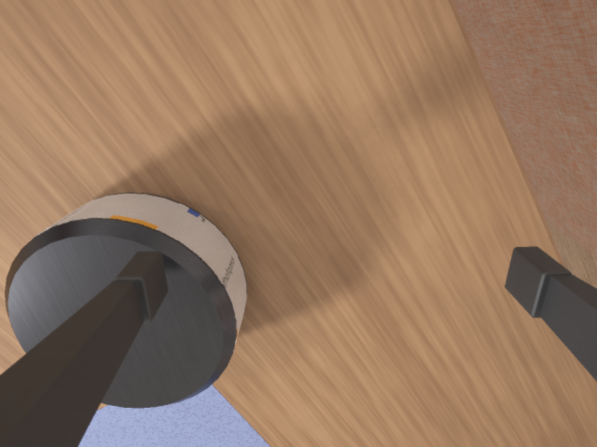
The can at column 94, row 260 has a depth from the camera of 128 millimetres.
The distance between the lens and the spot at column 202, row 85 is 138 millimetres.
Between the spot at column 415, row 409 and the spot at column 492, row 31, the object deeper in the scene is the spot at column 492, row 31.
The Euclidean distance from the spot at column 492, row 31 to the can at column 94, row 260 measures 731 millimetres.
